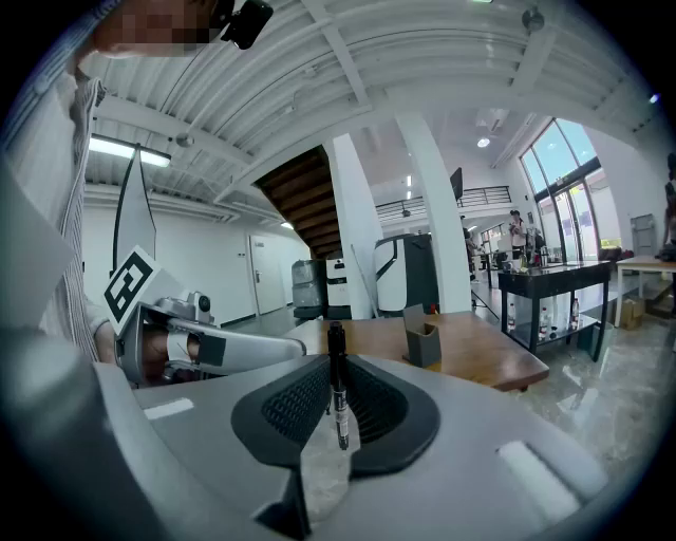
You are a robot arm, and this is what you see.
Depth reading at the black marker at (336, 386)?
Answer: 10 cm
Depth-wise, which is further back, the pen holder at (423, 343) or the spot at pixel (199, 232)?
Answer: the spot at pixel (199, 232)
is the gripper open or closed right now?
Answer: closed around a pen
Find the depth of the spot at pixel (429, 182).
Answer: 101 cm
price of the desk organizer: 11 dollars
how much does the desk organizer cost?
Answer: 11 dollars
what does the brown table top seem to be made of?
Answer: it looks like it's made of wood.
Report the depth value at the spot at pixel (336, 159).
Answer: 148 cm
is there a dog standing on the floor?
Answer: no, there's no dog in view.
